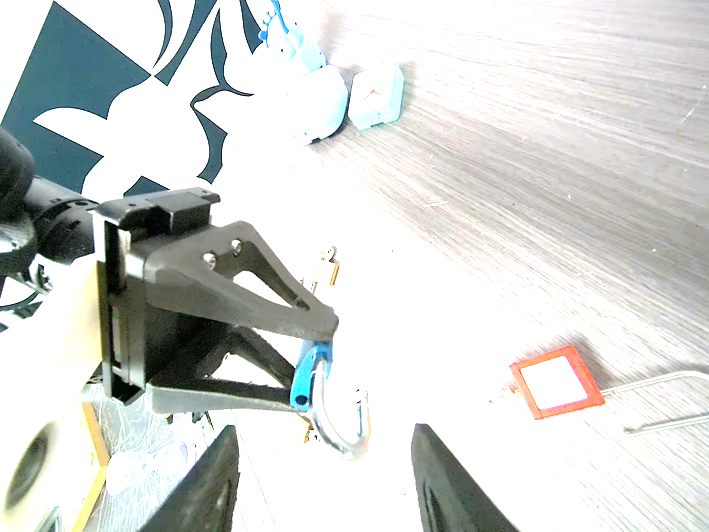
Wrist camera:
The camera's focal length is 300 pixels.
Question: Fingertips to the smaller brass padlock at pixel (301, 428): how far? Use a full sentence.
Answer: From the end effector fingertips to the smaller brass padlock at pixel (301, 428) it is 278 mm.

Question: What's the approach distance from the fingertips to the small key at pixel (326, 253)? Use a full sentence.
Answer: Counting only the direction the gripper points, the small key at pixel (326, 253) is ahead of the jaw tips by 295 mm.

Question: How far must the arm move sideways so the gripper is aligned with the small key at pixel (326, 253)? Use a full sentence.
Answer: The off-center distance of the small key at pixel (326, 253) from the gripper centerline is 2 mm right.

